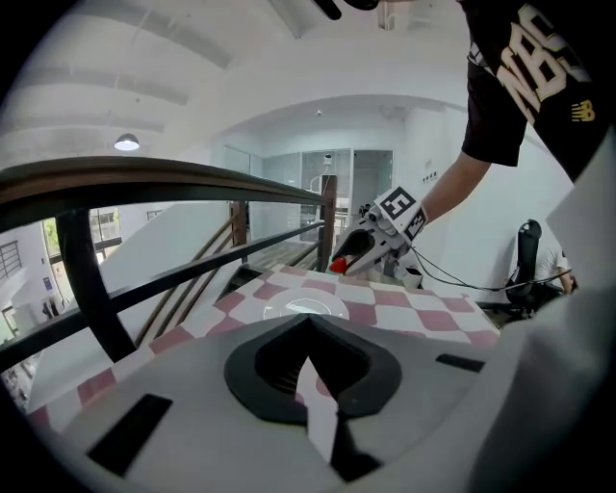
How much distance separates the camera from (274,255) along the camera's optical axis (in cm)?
297.7

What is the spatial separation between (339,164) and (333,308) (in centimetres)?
373.3

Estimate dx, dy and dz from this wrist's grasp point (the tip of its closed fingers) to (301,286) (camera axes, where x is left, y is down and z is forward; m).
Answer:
(0.023, 0.058, 0.271)

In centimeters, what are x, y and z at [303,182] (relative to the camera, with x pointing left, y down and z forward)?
(9.7, -167.1, 370.0)

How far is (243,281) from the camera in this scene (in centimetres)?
204.1

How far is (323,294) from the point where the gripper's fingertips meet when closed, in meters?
0.218

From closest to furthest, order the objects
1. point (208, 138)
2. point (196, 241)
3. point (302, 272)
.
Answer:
point (302, 272) → point (196, 241) → point (208, 138)

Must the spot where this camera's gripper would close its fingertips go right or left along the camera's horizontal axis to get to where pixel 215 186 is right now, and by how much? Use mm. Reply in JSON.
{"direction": "left", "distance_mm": 241}

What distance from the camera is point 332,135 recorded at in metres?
2.949

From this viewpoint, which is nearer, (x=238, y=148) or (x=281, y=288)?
(x=281, y=288)

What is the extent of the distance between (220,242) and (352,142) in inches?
135.54

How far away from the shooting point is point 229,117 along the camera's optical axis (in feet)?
5.672

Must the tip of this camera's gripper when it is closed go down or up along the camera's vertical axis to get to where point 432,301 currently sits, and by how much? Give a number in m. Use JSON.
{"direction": "down", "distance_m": 0.089}

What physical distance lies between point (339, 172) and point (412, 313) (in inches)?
144.44

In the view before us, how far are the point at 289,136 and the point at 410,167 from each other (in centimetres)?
297.3

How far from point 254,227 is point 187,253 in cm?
267.2

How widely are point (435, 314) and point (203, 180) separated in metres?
0.607

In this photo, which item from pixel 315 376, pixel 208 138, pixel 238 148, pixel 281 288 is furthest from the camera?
pixel 238 148

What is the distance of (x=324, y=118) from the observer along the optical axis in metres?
2.821

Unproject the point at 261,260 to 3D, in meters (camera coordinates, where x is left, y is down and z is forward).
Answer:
(0.881, 0.298, 2.706)

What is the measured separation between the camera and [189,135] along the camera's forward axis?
2207 millimetres

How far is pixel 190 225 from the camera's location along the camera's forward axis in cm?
152.8

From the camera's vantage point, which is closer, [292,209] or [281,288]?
[281,288]

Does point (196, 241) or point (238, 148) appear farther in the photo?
point (238, 148)

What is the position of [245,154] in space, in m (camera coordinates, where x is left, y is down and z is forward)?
(1.669, -2.466, 3.417)

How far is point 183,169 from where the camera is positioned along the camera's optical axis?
0.746ft

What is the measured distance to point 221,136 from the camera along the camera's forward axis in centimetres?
205.3
